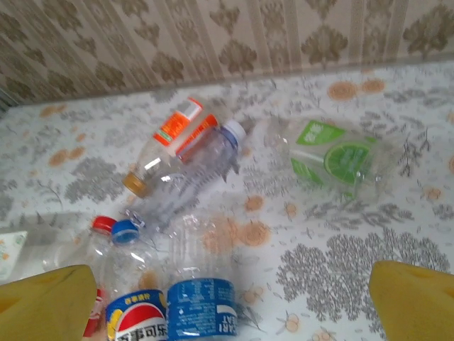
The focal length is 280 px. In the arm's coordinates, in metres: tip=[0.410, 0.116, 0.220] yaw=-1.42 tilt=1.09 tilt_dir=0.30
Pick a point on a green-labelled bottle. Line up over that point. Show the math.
Green-labelled bottle: pixel (330, 158)
Going straight down, the gripper lands at: (295, 335)
Offset right in the picture ≈ 0.064 m
Offset up in the picture ≈ 0.147 m
Picture right, in the arm's axes = (cos(yaw), sin(yaw)) = (cos(-1.42), sin(-1.42)) = (0.150, -0.989)
Picture up, in the arm's axes = (-sin(yaw), cos(yaw)) = (0.989, 0.150)
Move = offset right × picture right + offset up × picture up = 0.064 × (0.150, -0.989) + 0.147 × (0.989, 0.150) = (0.155, -0.041) m
Goal = tip + move = (0.410, 0.116) + (0.155, -0.041) = (0.565, 0.075) m
Distance to move = √(0.155² + (-0.041)²) = 0.160 m
Lined up before moving (within 0.02 m)? 0.160 ≥ 0.02, so no
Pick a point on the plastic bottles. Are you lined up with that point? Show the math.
Plastic bottles: pixel (188, 131)
Going straight down, the gripper lands at: (295, 335)
Offset right in the picture ≈ -0.099 m
Offset up in the picture ≈ 0.234 m
Picture right, in the arm's axes = (cos(yaw), sin(yaw)) = (cos(-1.42), sin(-1.42)) = (0.150, -0.989)
Picture up, in the arm's axes = (-sin(yaw), cos(yaw)) = (0.989, 0.150)
Move = offset right × picture right + offset up × picture up = -0.099 × (0.150, -0.989) + 0.234 × (0.989, 0.150) = (0.217, 0.133) m
Goal = tip + move = (0.410, 0.116) + (0.217, 0.133) = (0.627, 0.249) m
Distance to move = √(0.217² + 0.133²) = 0.255 m
Lined up (within 0.02 m)? 0.255 ≥ 0.02, so no
